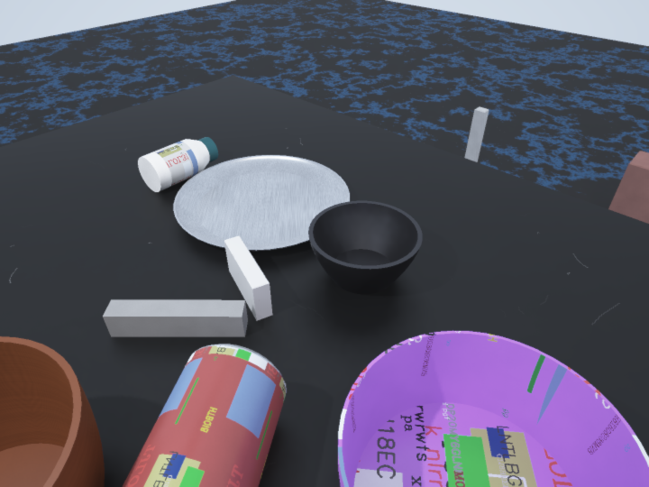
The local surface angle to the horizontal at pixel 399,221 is 75°.
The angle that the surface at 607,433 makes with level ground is 87°.
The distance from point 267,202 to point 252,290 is 17.7 centimeters.
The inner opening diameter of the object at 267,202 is 18.6 centimeters.
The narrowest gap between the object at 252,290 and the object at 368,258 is 4.7 centimeters.
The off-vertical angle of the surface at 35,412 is 14°.
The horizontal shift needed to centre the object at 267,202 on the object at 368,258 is 15.0 centimeters.
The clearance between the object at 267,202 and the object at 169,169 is 0.6 centimeters.
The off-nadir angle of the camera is 52°.
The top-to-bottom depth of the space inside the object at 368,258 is 4.2 centimeters.
